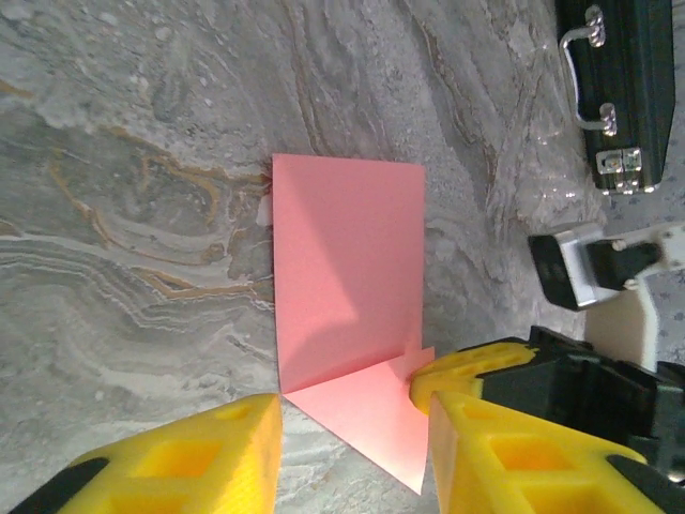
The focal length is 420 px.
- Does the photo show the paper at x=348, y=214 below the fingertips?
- no
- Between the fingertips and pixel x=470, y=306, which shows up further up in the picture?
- pixel x=470, y=306
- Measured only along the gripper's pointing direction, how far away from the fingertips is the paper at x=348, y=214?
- 12 centimetres
